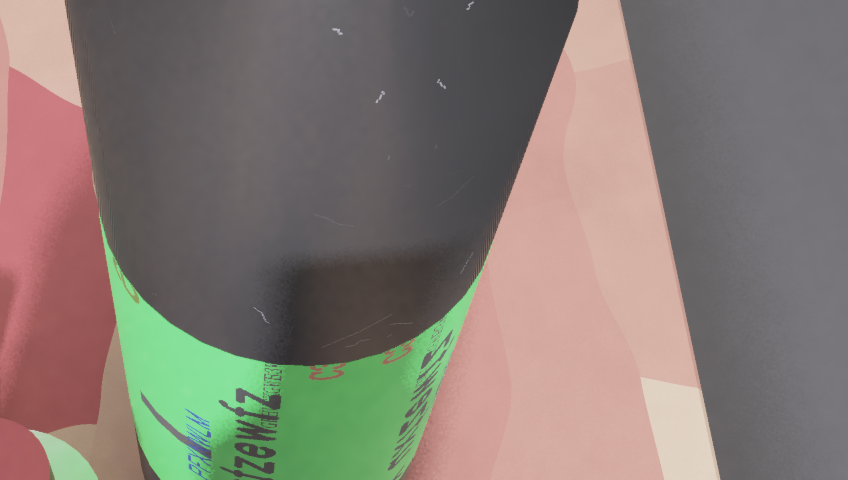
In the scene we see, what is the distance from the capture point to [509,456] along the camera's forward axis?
0.418 m

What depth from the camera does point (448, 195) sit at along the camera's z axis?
21.2 centimetres

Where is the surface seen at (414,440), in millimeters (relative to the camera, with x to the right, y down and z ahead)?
(-3, 55, 343)

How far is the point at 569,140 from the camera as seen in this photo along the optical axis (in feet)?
1.598

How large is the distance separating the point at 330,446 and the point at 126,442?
5.07 inches

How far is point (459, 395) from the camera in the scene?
1.399 ft

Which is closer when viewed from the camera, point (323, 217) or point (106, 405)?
point (323, 217)

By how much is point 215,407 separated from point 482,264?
6.9 cm

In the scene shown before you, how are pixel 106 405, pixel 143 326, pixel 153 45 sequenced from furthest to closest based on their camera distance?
pixel 106 405 → pixel 143 326 → pixel 153 45

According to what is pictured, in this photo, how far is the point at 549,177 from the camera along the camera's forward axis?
1.565 feet

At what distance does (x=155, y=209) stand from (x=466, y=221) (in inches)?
2.18

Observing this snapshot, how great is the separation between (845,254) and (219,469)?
3.372 feet

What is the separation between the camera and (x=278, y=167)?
0.193m

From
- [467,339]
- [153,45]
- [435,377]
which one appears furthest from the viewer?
[467,339]

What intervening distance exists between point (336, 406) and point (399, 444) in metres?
0.055

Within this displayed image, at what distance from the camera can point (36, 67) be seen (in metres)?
0.470

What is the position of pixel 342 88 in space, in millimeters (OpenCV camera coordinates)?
(-12, -22, 183)

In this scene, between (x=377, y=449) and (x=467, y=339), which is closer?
(x=377, y=449)

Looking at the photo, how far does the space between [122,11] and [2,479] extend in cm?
14.2

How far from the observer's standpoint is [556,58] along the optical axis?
8.14 inches

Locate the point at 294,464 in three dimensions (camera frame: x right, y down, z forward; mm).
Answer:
(-32, 55, 304)

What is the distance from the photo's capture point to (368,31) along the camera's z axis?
179 mm
